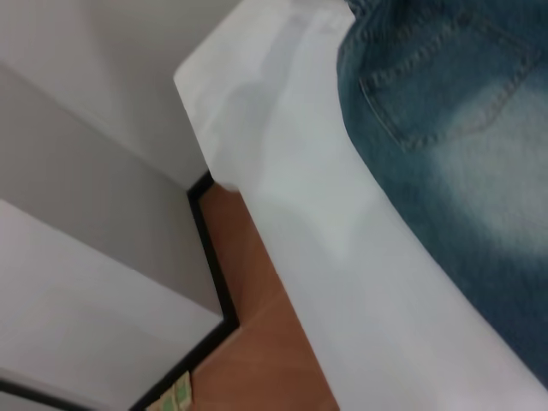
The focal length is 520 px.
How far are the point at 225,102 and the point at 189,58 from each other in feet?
0.84

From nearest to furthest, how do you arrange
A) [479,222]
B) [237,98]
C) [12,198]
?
[479,222]
[237,98]
[12,198]

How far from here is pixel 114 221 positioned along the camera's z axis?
4.954 feet

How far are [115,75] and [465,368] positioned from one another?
1.70m

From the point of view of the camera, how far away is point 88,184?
154.1cm

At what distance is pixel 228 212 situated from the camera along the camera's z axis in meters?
2.07

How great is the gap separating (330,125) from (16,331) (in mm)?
1167

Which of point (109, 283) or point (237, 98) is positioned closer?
point (237, 98)

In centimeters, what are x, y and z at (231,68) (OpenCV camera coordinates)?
(-7.3, -21.0, 78.6)

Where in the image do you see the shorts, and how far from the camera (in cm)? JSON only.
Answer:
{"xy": [454, 128], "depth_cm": 40.8}

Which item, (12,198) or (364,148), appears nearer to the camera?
(364,148)

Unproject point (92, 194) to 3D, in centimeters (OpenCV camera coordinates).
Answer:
(-54.5, -3.5, 151.6)

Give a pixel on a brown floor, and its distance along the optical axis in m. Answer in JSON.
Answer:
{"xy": [258, 343], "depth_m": 1.544}

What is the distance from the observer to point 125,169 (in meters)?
1.89

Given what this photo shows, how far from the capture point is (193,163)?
2113 millimetres

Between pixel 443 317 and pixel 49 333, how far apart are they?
130.9 cm

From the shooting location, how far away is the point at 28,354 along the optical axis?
1.41 meters

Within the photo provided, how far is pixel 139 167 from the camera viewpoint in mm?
2020

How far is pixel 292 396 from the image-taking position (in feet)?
4.41
